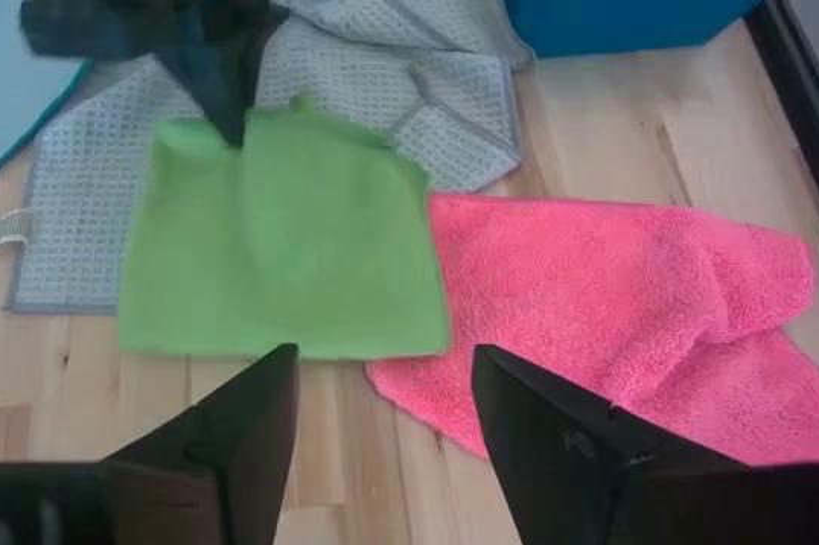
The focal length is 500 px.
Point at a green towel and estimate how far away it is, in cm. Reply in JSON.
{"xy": [282, 253], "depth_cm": 30.0}
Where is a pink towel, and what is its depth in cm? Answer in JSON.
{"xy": [640, 296], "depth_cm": 31.2}
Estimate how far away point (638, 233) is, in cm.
33.2
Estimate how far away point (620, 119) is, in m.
0.369
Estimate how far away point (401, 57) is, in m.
0.375
